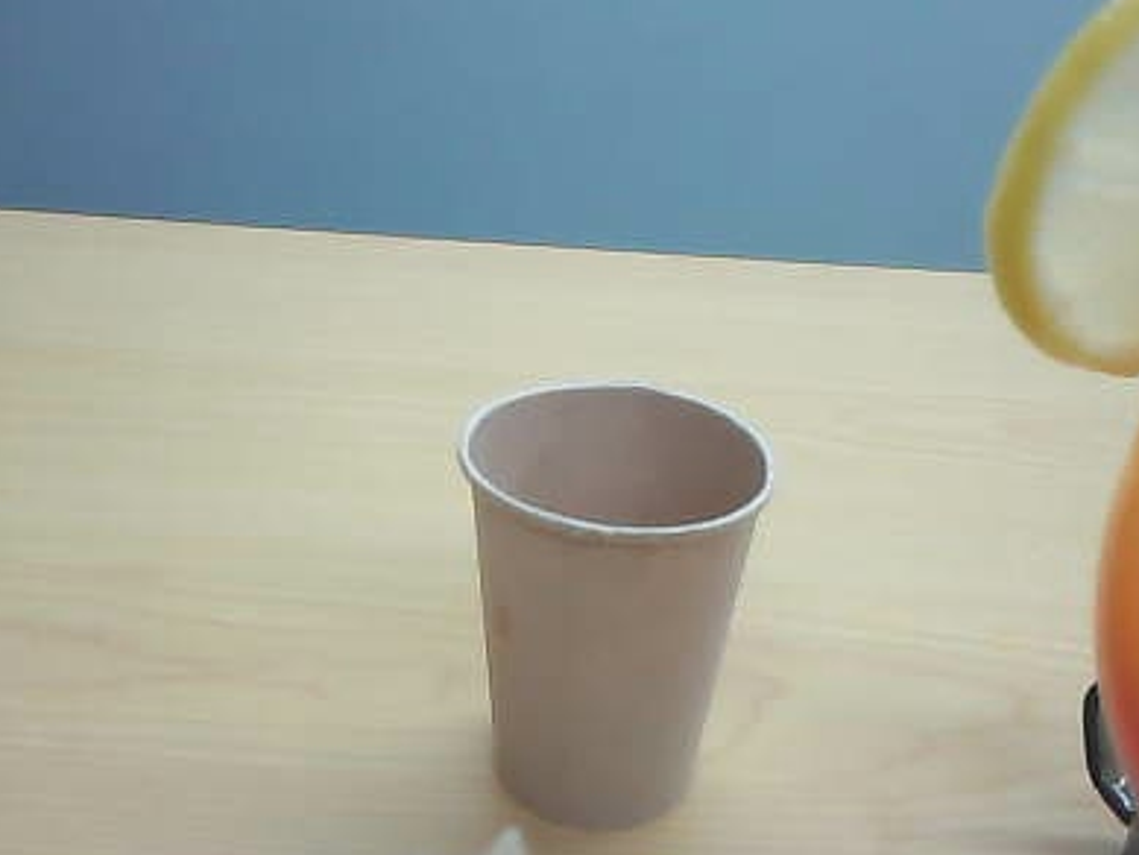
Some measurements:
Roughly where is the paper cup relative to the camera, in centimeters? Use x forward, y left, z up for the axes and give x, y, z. 35.0, -1.5, -1.9
